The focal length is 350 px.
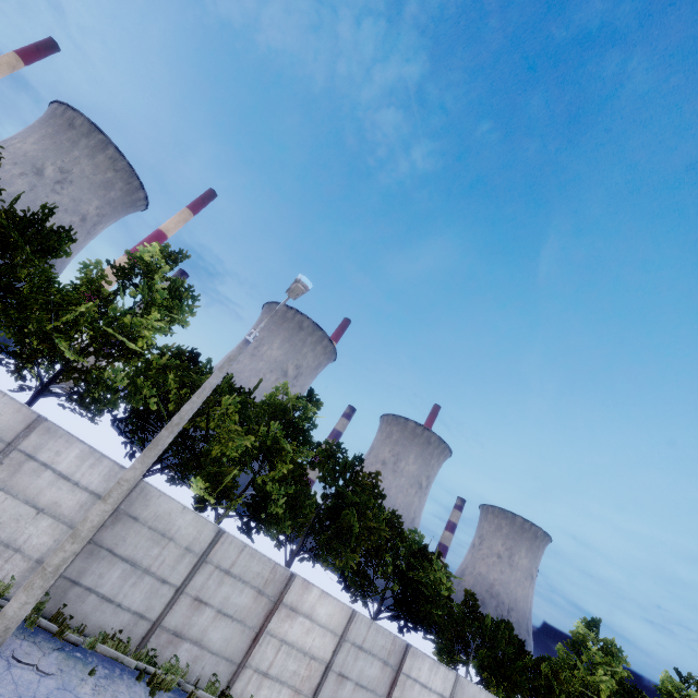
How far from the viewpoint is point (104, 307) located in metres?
13.8

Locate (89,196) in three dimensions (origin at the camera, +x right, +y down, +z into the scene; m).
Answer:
(-53.85, -31.63, 72.56)

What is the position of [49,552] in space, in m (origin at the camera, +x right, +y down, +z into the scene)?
(-7.90, 5.37, 9.21)

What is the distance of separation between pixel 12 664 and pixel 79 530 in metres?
2.53

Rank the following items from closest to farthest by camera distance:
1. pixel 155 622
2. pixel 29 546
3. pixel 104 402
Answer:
pixel 29 546 → pixel 155 622 → pixel 104 402

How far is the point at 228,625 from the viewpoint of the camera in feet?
35.6

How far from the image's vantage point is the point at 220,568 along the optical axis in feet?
35.9

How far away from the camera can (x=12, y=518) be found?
29.5 feet

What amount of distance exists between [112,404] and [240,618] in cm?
902

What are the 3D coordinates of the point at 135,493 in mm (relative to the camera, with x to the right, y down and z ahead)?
(-6238, 4228, 10211)

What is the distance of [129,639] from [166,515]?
314 cm

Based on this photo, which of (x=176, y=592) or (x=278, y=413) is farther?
(x=278, y=413)

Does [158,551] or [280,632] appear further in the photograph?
[280,632]

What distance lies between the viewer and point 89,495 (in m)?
9.80

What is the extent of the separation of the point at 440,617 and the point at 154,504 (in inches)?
769

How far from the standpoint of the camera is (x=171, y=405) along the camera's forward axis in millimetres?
14234

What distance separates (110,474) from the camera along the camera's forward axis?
10.1m

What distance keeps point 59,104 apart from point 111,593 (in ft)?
323

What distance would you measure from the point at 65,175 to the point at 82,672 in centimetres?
8876

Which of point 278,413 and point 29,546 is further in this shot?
point 278,413

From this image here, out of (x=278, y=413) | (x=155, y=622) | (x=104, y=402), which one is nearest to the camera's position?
(x=155, y=622)

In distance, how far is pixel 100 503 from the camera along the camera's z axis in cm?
845

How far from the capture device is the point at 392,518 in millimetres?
22000
